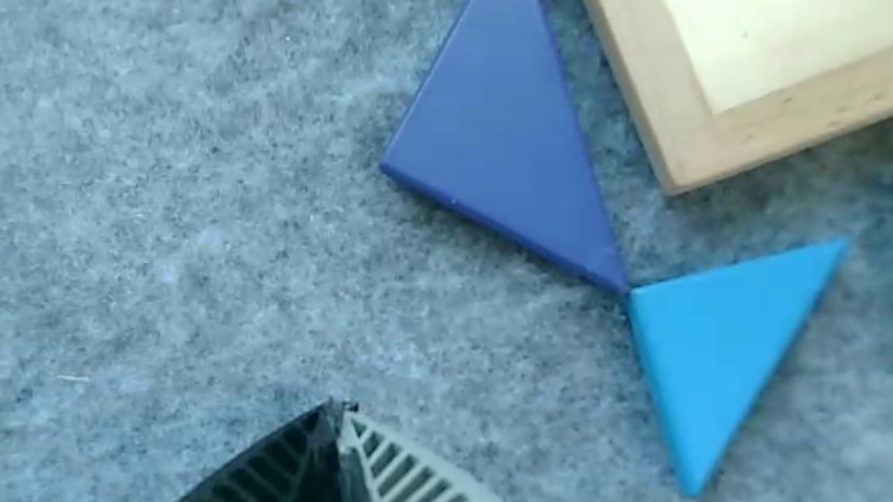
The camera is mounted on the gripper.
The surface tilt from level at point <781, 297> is 1 deg.
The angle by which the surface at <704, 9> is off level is 3 deg.
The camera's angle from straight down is 10 deg.
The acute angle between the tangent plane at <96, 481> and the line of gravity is 90 deg.
